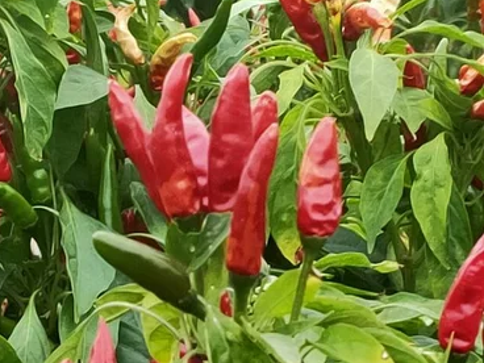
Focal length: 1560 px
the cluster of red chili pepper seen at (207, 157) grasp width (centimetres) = 5.8
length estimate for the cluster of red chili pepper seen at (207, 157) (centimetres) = 8.3
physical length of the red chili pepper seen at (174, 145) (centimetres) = 5.9
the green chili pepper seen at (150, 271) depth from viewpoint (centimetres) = 54.6
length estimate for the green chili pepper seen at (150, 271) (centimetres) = 4.7
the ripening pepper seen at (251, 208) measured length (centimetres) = 5.5
